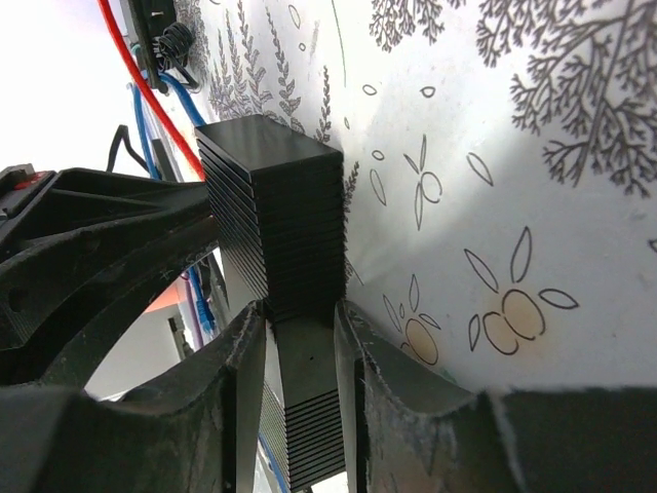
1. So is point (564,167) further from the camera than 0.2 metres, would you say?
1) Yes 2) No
2
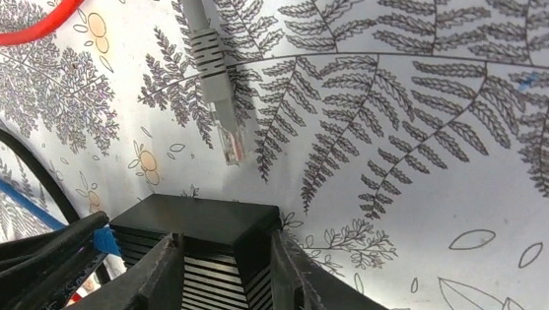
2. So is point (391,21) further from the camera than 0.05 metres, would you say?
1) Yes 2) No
1
